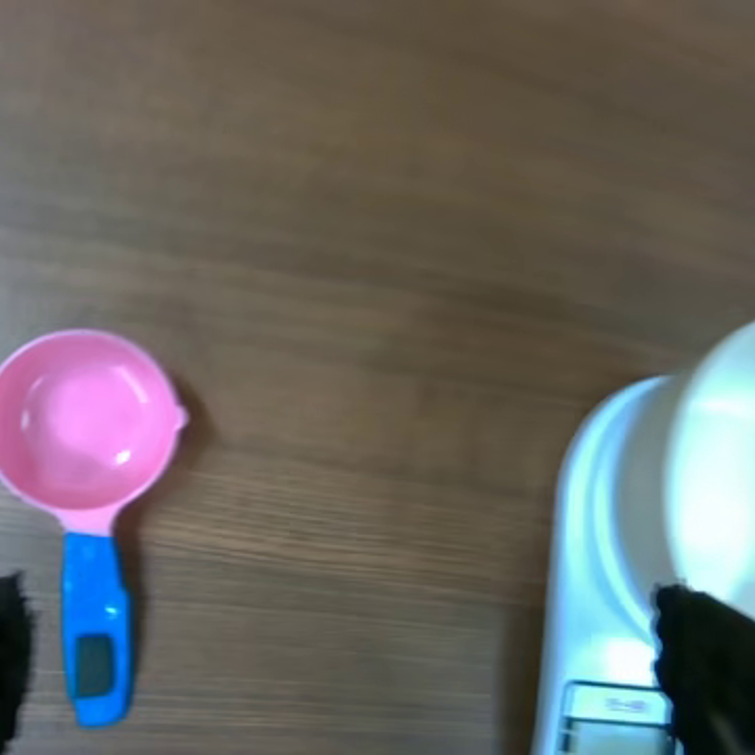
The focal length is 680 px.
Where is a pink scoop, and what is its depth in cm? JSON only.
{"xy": [78, 422], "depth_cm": 29.4}
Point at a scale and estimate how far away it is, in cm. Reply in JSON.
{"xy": [605, 709], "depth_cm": 32.0}
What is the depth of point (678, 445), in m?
0.259
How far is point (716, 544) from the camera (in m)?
0.331
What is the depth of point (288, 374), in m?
0.328
